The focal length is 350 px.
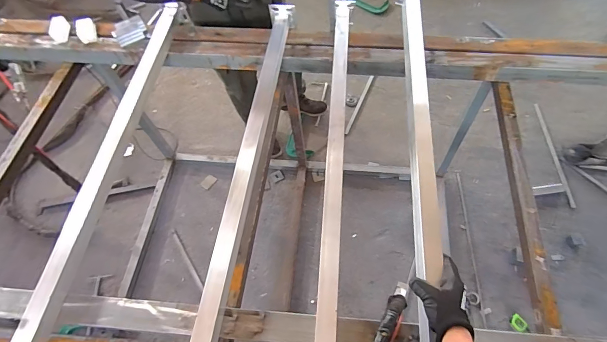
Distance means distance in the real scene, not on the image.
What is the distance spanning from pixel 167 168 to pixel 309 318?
140.1 cm

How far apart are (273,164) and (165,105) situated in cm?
84.3

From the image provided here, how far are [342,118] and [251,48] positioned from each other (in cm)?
43.0

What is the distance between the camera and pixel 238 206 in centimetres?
80.7

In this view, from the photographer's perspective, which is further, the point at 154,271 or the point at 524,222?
the point at 154,271

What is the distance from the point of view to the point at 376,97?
2.052m

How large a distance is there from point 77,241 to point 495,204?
1.696m

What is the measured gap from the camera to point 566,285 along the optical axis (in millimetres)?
1463

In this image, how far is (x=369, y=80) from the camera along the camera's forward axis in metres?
2.085

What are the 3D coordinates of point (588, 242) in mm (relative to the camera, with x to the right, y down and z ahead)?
(1347, 338, 1521)

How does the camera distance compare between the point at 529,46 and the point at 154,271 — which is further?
the point at 154,271

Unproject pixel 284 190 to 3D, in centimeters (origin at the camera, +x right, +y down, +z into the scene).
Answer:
(-9.7, 10.3, 182.4)

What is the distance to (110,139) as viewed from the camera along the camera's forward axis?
93.2cm

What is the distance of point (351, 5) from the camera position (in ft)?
3.723

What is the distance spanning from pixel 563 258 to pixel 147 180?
2112mm

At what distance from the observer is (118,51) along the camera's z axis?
118.9 centimetres

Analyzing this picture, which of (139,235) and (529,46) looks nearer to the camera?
(529,46)

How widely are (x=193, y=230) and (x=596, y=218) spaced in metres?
1.922

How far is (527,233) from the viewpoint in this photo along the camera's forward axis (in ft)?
2.659

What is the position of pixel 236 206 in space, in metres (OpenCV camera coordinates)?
(-0.151, 0.081, 0.806)

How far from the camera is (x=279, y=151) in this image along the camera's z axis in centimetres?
189.2

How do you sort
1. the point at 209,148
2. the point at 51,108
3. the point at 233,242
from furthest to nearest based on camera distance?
the point at 209,148 → the point at 51,108 → the point at 233,242

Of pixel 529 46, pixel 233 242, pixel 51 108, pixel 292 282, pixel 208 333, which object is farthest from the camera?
pixel 292 282
